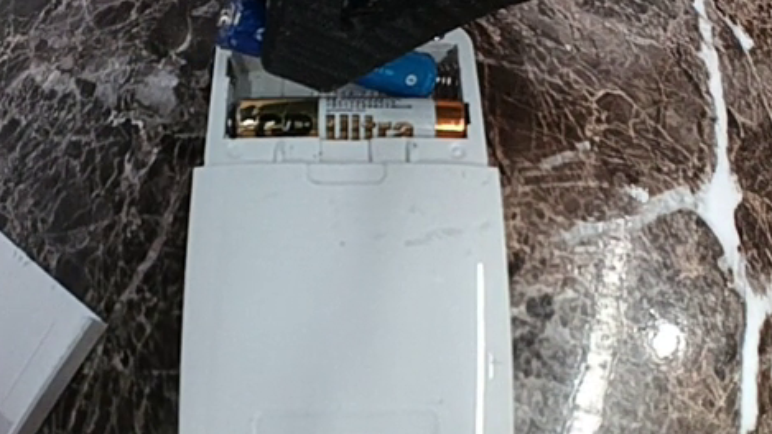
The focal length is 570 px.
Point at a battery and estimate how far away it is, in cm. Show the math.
Location: (300, 117)
Edge pixels: (231, 118), (468, 118)
Span in the image = 468 - 231 = 237 px
Physical span ~ 4.3 cm
Depth = focal length * physical span / span in the image = 570 * 4.3 / 237 = 10.3 cm
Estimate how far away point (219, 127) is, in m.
0.100
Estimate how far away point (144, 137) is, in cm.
11.6
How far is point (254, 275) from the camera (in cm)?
9.1
